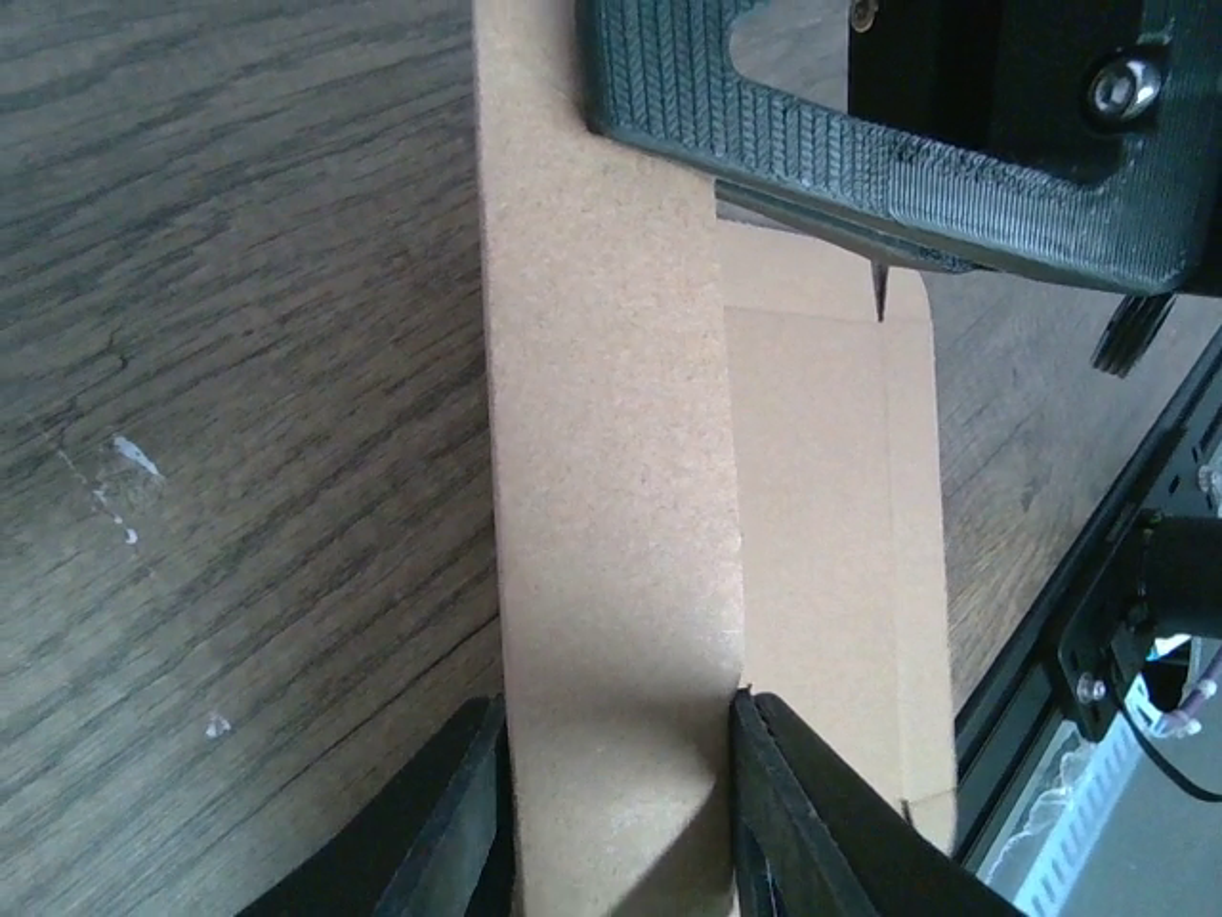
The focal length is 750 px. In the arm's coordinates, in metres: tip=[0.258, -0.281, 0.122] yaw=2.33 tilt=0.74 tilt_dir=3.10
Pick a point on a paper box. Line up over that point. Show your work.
Paper box: pixel (611, 478)
Spot straight below the gripper: (623, 737)
Error right in the image ≈ -0.007 m
Error up in the image ≈ 0.032 m
Image right, in the arm's axes = (cos(yaw), sin(yaw)) = (cos(2.33), sin(2.33)) = (-0.688, 0.725)
Image up, in the arm's axes = (-sin(yaw), cos(yaw)) = (-0.725, -0.688)
Move = error right × image right + error up × image up = -0.007 × (-0.688, 0.725) + 0.032 × (-0.725, -0.688) = (-0.018, -0.027) m
Target = tip + move = (0.258, -0.281) + (-0.018, -0.027) = (0.240, -0.308) m
Length of the move = √((-0.018)² + (-0.027)²) = 0.032 m
Lined up before the move (within 0.02 m)? 0.032 ≥ 0.02, so no
